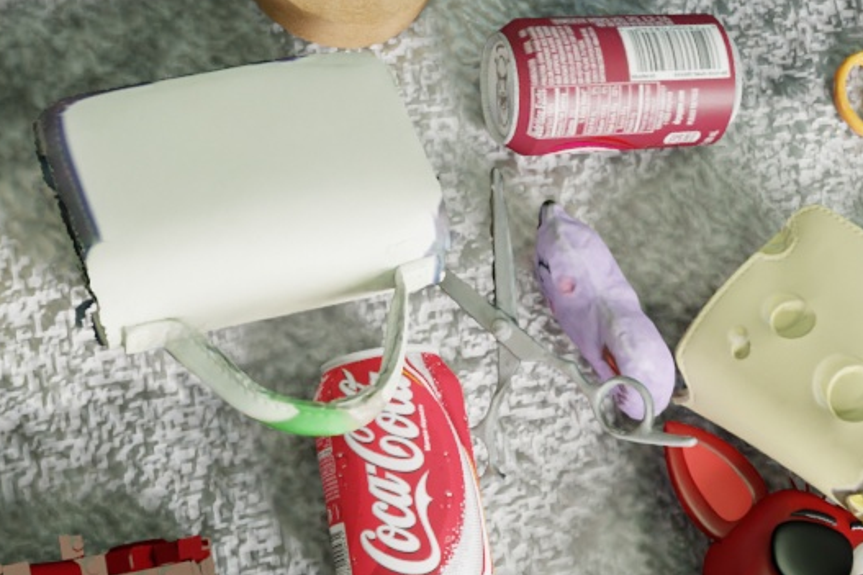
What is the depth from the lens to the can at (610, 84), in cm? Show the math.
Edges: (481, 84), (741, 77)
Actual span across the line of sight ~ 12.3 cm
Span in pixels = sqrt((741 - 481)**2 + (84 - 77)**2) = 260 px
Focal length ~ 1500 px
Distance from the camera = focal length * actual span / span in pixels = 1500 * 12.3 / 260 = 71.0 cm
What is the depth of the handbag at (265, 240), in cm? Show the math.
Edges: (45, 179), (439, 182)
Actual span across the line of sight ~ 16.0 cm
Span in pixels = sqrt((439 - 45)**2 + (182 - 179)**2) = 394 px
Distance from the camera = focal length * actual span / span in pixels = 1500 * 16.0 / 394 = 60.9 cm
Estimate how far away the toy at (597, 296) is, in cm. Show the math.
Edges: (539, 210), (664, 410)
Actual span across the line of sight ~ 10.6 cm
Span in pixels = sqrt((664 - 539)**2 + (410 - 210)**2) = 236 px
Distance from the camera = focal length * actual span / span in pixels = 1500 * 10.6 / 236 = 67.4 cm
